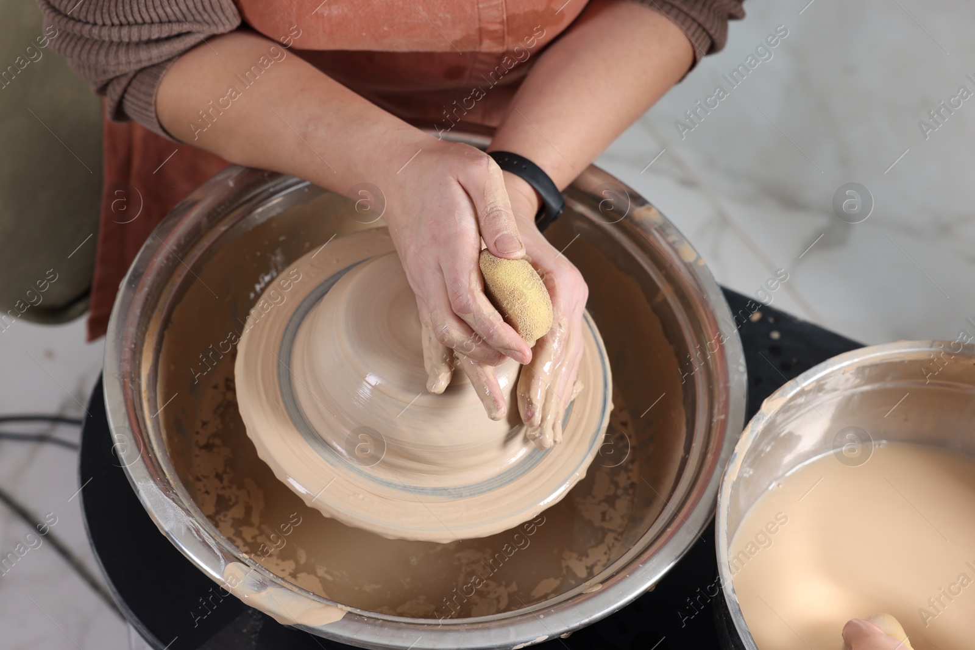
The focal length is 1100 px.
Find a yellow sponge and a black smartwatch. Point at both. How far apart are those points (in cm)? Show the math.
Yellow sponge: pixel (518, 295), depth ≈ 64.4 cm
Black smartwatch: pixel (536, 182), depth ≈ 76.9 cm
Gap across the image ≈ 8.4 cm
Depth gap = 76.9 - 64.4 = 12.5 cm
Straight-line distance = √(gap across the image² + depth gap²) = √(8.4² + 12.5²) = 15.1 cm
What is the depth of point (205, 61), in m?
0.76
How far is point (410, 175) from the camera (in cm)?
70.1
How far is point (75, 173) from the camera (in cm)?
98.2
